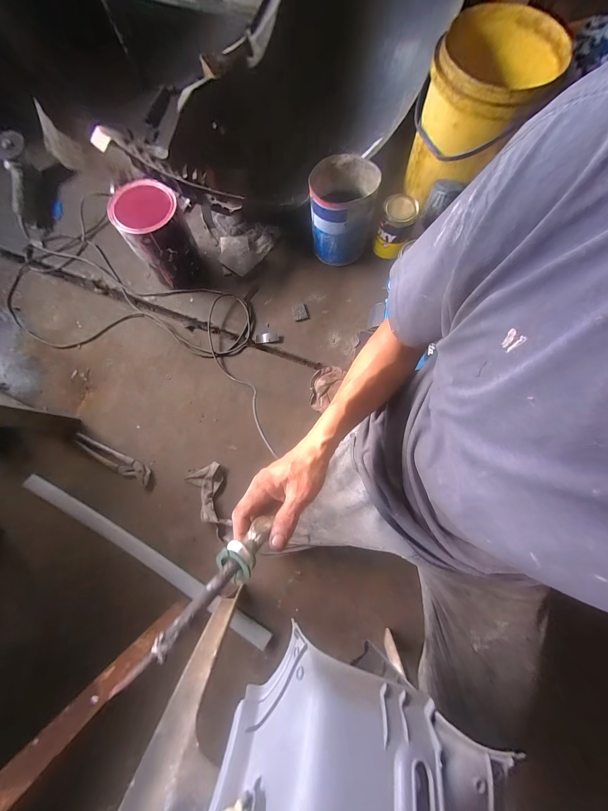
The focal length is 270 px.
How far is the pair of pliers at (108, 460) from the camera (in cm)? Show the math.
Edges: (73, 438), (154, 481)
Actual size parallel to the image plane ≈ 24.4 cm
Apparent size = sqrt((154 - 73)^2 + (481 - 438)^2) = 92 px
Distance from the camera = focal length * actual size / apparent size = 270 * 24.4 / 92 = 71.6 cm
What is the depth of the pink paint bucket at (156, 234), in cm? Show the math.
Edges: (123, 186), (198, 286)
Actual size parallel to the image plane ≈ 34.1 cm
Apparent size = sqrt((198 - 123)^2 + (286 - 186)^2) = 125 px
Distance from the camera = focal length * actual size / apparent size = 270 * 34.1 / 125 = 73.7 cm
